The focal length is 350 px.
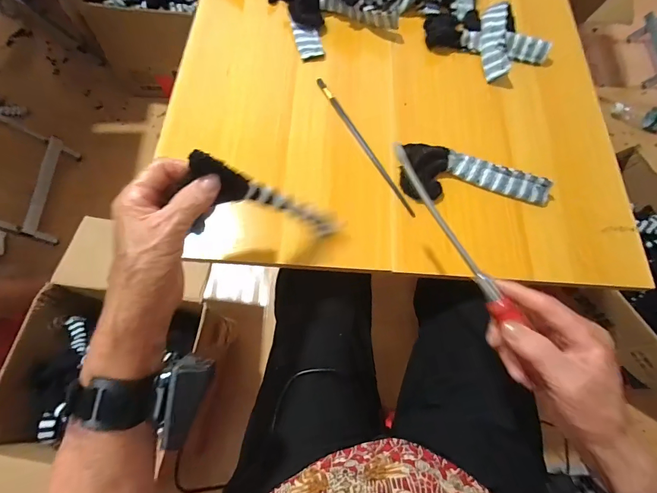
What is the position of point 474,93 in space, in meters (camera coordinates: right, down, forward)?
(0.206, -0.216, 0.492)

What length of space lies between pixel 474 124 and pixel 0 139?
4.545 feet

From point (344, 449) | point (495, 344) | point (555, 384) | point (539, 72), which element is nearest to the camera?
point (555, 384)

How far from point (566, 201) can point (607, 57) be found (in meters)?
1.255

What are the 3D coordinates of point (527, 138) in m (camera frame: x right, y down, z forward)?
(0.269, -0.147, 0.472)

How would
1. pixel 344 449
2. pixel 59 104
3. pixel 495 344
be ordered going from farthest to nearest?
pixel 59 104 > pixel 344 449 > pixel 495 344

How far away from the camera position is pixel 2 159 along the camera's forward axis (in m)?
1.105

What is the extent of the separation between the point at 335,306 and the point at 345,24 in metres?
0.430

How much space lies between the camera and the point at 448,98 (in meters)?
0.487

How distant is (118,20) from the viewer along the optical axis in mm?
1074

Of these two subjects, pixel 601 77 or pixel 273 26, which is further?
pixel 601 77

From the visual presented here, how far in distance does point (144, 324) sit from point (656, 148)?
56.90 inches

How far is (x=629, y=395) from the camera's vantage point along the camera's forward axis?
87.9 centimetres

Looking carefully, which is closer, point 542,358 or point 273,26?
point 542,358

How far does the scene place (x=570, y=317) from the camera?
27.8 cm

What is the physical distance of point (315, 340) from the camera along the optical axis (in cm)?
41.9

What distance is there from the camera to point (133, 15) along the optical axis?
109.2 centimetres

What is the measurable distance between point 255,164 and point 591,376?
0.387 metres

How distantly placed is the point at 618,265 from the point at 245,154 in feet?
1.520

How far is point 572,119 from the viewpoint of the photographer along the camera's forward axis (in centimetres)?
48.2

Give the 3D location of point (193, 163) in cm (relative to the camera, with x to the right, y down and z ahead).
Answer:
(-10.9, -6.7, 28.1)

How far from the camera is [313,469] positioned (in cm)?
34.7

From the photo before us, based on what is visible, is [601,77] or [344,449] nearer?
[344,449]
